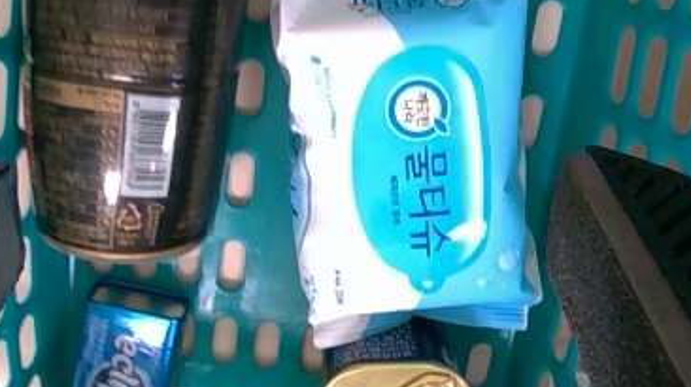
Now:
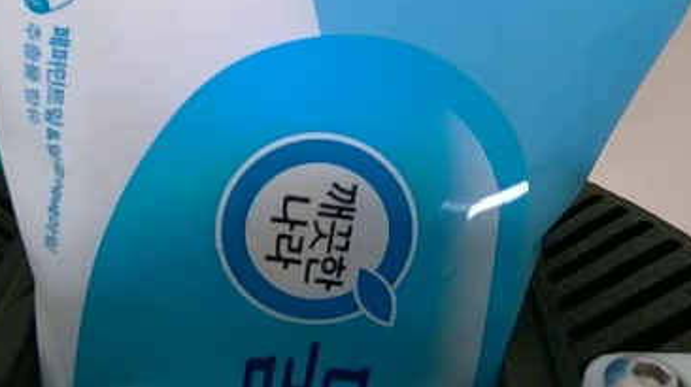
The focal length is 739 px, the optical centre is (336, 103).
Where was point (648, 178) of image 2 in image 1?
out of view
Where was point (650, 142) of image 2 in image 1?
out of view
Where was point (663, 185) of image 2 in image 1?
out of view
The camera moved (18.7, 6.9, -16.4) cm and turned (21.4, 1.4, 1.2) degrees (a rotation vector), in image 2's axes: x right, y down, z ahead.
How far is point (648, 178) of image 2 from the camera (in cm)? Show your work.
In image 1: out of view, so can't triangulate
Depth by eye ≈ 30.8 cm
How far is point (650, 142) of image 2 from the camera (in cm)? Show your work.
In image 1: out of view, so can't triangulate
Depth by eye ≈ 31.0 cm
